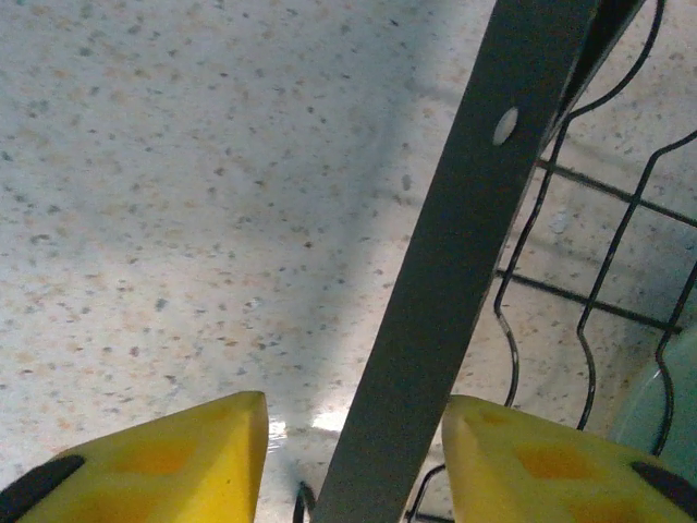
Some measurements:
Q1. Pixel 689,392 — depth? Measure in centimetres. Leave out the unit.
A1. 17.9

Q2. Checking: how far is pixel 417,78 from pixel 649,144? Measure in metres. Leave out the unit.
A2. 0.098

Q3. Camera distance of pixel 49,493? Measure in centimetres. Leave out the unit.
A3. 5.6

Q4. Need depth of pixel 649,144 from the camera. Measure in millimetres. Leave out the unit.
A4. 166

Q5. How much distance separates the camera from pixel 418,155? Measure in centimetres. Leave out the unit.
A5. 15.1

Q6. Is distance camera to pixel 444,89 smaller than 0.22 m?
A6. Yes

